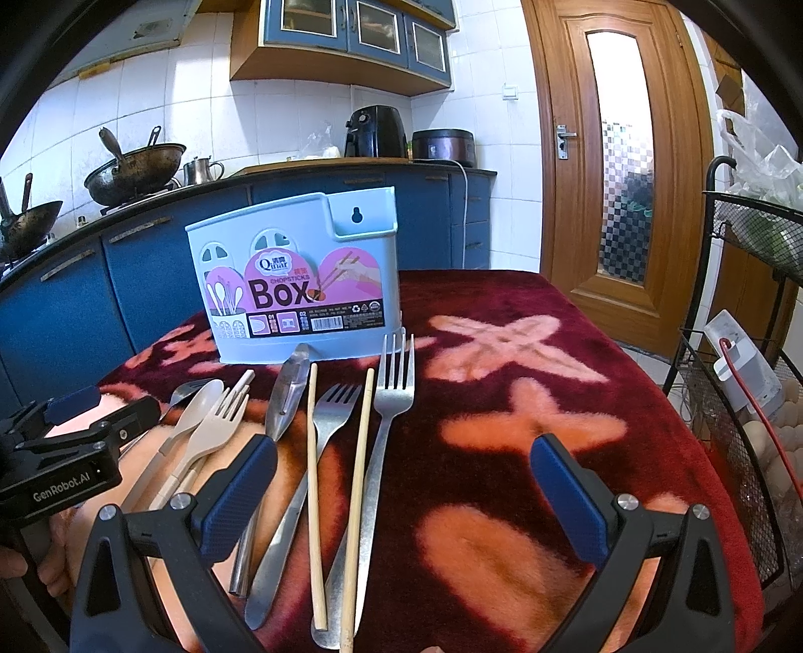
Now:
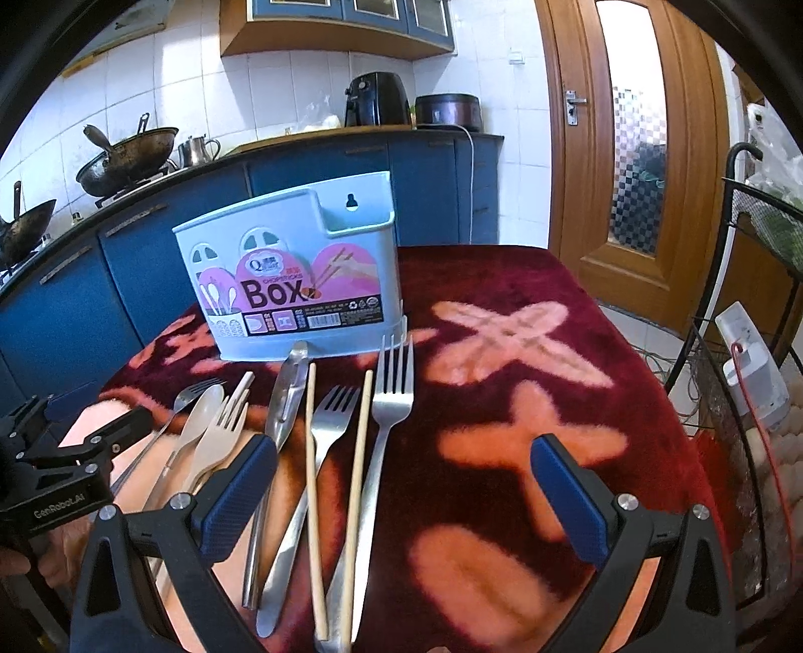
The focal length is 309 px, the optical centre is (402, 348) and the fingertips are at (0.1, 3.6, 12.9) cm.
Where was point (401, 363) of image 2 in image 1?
[402, 361]
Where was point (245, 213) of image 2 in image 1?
[258, 214]
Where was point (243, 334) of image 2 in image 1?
[245, 335]
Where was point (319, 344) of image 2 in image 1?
[320, 348]
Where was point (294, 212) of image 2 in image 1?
[305, 215]
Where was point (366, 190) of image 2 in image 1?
[371, 203]
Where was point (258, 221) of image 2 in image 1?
[271, 222]
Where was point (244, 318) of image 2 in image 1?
[248, 319]
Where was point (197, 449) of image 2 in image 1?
[193, 437]
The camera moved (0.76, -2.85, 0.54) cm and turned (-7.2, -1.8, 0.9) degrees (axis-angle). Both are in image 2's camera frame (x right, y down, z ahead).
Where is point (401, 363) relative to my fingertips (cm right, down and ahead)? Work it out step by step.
Same point in image 1: (402, 361)
Lens distortion: small
With the camera's turn undone = (402, 361) rotated by (7.2, 1.8, -0.9) degrees = (412, 322)
Parallax in y = 322 − 363 = -41 px
Pixels from centre = 322 − 348 = -26 px
Depth = (focal length × move down − pixels from centre × move ahead) ÷ parallax = (309 × (-2.85) − (-26) × 0.54) ÷ (-41) = (-880.65 − (-14.04)) ÷ (-41) = -866.61 ÷ (-41) = 21.1 cm
Right of the camera = (x − centre x) × depth ÷ focal length = (401 − 402) × 21.1 ÷ 309 = -0.1 cm
Down from the camera = (y − centre y) × depth ÷ focal length = (363 − 348) × 21.1 ÷ 309 = 1.0 cm
From the fingertips = (right, down, depth) − fingertips = (-0.1, 1.0, 21.1) − (0.1, 3.6, 12.9) = (-0.2, -2.6, 8.2) cm
Between the fingers? no
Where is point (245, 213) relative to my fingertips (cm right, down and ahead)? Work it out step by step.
Same point in image 1: (258, 214)
Lens distortion: noticeable, but triangulation still works here
With the camera's turn undone = (258, 214) rotated by (7.2, 1.8, -0.9) degrees = (258, 170)
Parallax in y = 170 − 213 = -43 px
Pixels from centre = 170 − 348 = -178 px
Depth = (focal length × move down − pixels from centre × move ahead) ÷ parallax = (309 × (-2.85) − (-178) × 0.54) ÷ (-43) = (-880.65 − (-96.12)) ÷ (-43) = -784.53 ÷ (-43) = 18.2 cm
Right of the camera ≈ -11.0 cm
Down from the camera ≈ -9.5 cm
From the fingertips = (right, down, depth) − fingertips = (-11.0, -9.5, 18.2) − (0.1, 3.6, 12.9) = (-11.1, -13.1, 5.3) cm
Between the fingers? no
